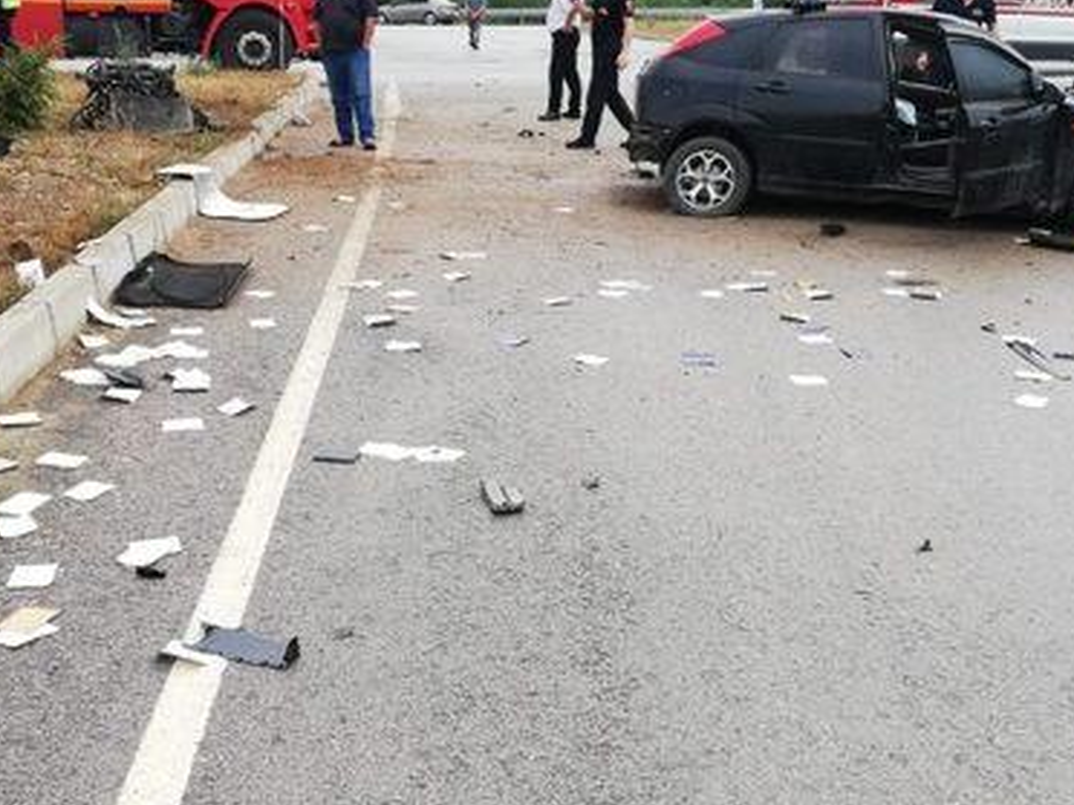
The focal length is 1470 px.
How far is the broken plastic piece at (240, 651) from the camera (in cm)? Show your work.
Endpoints: (197, 639), (301, 655)
Actual size ≈ 28.9 cm
Apparent size = √((301 - 197)² + (655 - 639)²) = 105 px
Distance = focal length · actual size / apparent size = 1470 · 28.9 / 105 = 404.6 cm
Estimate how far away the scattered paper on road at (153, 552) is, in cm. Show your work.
Endpoints: (116, 559), (181, 544)
Actual size ≈ 21.1 cm
Apparent size = √((181 - 116)² + (559 - 544)²) = 67 px
Distance = focal length · actual size / apparent size = 1470 · 21.1 / 67 = 462.9 cm
